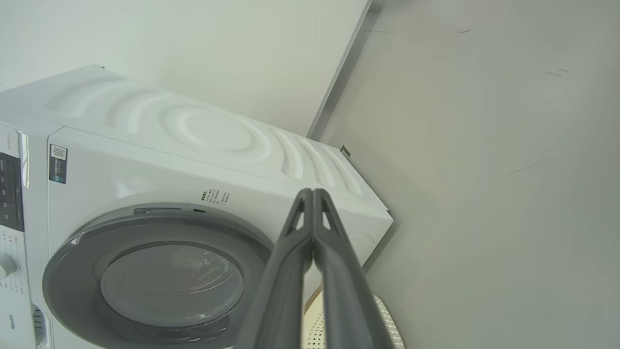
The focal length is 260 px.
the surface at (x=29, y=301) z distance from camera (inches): 17.6
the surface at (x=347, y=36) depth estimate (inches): 41.1
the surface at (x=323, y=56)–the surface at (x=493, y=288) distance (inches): 37.0
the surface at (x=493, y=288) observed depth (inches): 16.1
